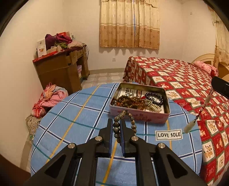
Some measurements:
From where the picture was taken, the red patterned cover near (179, 80) is about 53 centimetres away.
The estimated depth of pixel (68, 34) from the camera is 126 centimetres.
Going straight from the pink tin near (148, 118) to the red patterned cover near (179, 80) covers 50 centimetres.
Measured from the camera, pixel (111, 64) is 215 centimetres away.
The z-distance from the camera to the pink tin near (148, 118) is 26 centimetres.
